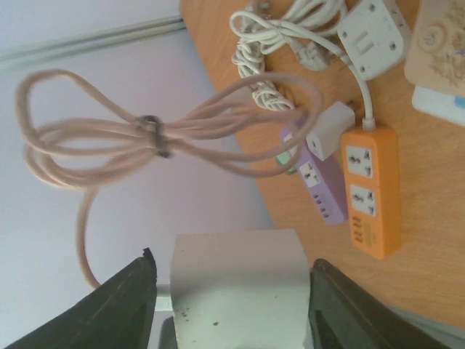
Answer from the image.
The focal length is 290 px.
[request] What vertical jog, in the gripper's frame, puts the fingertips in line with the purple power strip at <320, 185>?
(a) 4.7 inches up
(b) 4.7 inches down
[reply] (b)
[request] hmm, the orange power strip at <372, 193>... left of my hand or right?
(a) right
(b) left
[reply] (a)
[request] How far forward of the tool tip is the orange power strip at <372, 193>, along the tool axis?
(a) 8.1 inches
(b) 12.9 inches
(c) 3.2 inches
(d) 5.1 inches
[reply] (a)
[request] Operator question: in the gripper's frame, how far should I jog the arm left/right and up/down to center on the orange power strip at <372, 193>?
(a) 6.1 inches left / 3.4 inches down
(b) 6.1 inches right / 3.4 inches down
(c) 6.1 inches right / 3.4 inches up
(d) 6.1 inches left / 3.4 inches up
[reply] (b)
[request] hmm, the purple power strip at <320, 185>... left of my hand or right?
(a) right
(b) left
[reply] (a)
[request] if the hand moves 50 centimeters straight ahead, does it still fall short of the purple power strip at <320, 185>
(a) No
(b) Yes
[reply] (a)
